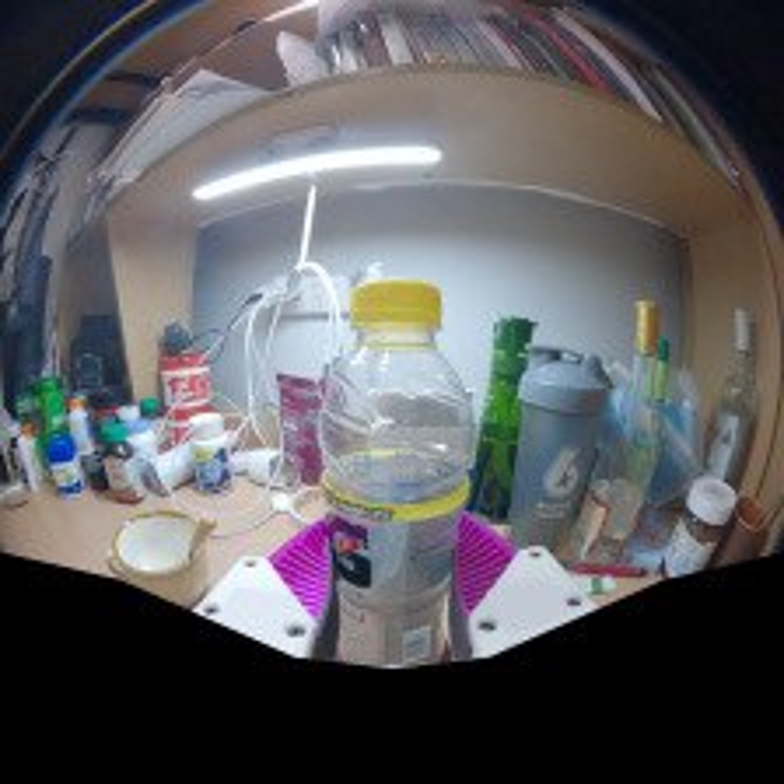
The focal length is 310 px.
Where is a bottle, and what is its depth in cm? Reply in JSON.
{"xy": [397, 474], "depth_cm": 9.1}
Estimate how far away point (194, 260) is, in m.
0.517
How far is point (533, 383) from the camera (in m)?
0.255
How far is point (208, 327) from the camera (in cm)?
63.5
